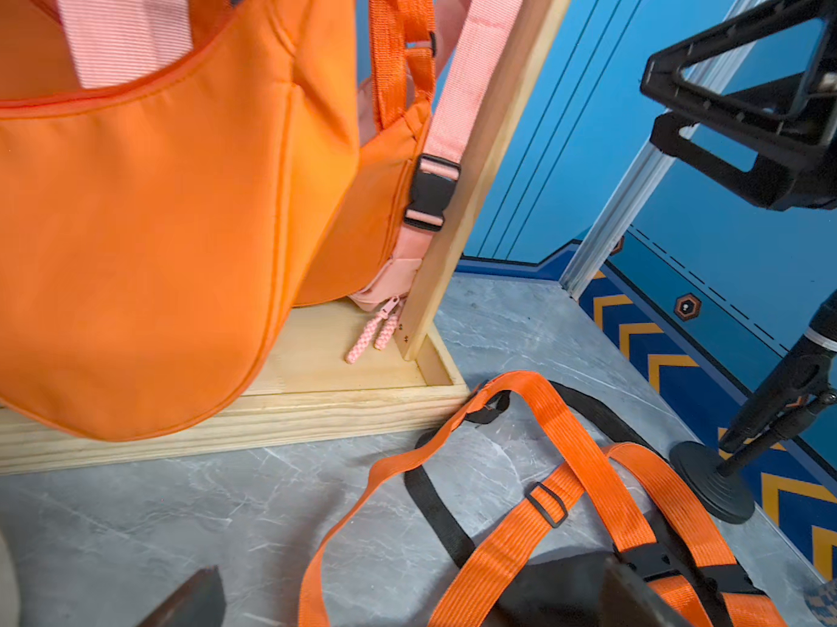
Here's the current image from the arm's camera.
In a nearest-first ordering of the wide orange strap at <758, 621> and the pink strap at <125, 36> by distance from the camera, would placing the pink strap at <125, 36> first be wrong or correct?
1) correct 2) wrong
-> 1
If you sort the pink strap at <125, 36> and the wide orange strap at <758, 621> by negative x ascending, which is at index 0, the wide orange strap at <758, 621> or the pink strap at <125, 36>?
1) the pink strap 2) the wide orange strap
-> 2
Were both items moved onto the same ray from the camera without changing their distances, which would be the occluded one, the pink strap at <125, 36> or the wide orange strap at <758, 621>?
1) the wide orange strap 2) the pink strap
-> 1
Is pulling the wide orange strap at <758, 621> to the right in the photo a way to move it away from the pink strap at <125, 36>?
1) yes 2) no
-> 1
